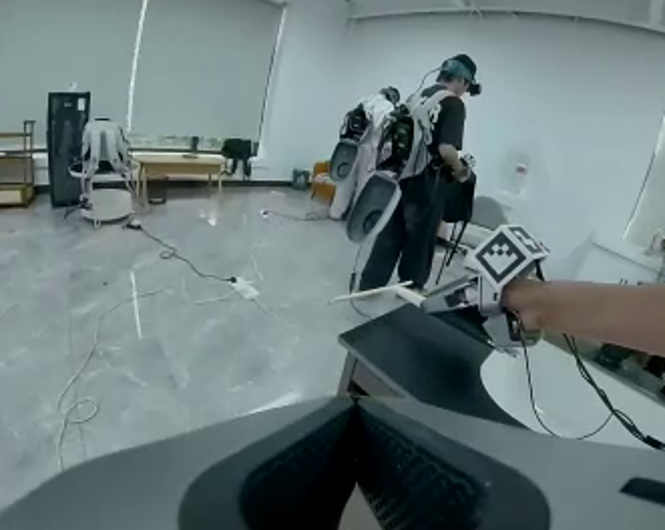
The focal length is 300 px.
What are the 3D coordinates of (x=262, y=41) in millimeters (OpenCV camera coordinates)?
(-1079, -3197, 3690)

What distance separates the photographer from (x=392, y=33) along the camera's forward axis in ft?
11.798

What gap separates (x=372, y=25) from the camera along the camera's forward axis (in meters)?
3.813

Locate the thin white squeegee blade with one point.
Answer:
(398, 288)

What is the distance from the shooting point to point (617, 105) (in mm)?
1954

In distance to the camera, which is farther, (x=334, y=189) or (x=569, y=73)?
(x=334, y=189)

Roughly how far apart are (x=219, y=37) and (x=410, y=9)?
2582 millimetres

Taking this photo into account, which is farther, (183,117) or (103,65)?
(183,117)

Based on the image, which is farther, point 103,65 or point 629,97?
point 103,65

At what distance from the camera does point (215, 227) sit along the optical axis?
9.336ft

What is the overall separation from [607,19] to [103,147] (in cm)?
467.3

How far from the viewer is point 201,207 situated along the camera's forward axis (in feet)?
10.767

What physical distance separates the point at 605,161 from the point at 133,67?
530.9cm

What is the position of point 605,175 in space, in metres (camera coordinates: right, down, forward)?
(2.655, -0.848, 2.199)

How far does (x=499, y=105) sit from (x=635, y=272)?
2250 mm

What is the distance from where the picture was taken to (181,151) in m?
3.830

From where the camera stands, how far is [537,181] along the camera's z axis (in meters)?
2.716

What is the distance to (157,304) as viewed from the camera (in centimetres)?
168.3
